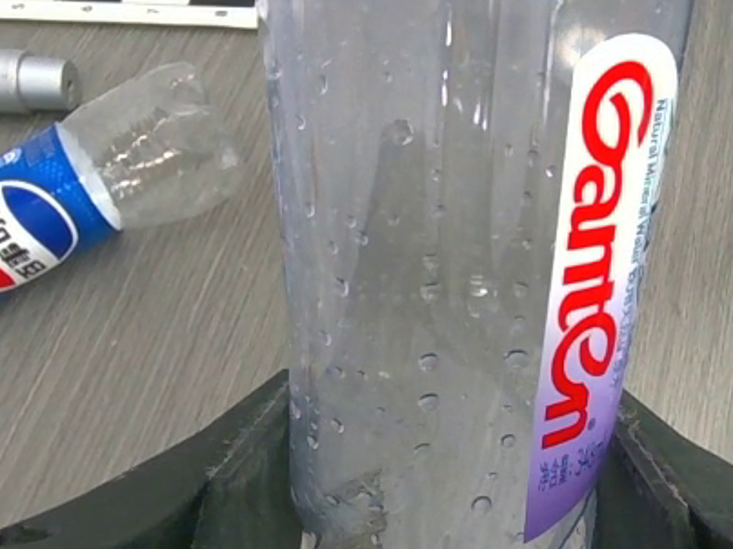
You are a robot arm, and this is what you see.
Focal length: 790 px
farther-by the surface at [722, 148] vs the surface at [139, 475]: 30 cm.
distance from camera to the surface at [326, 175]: 9 cm.
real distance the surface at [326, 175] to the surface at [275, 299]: 28 cm.
